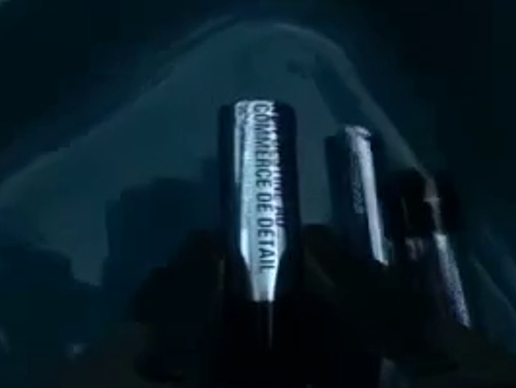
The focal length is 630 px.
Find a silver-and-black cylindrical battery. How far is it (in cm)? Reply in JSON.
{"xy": [257, 121], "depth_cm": 10.8}
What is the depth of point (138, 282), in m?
0.145
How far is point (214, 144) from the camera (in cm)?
14.8
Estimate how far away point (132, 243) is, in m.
0.146
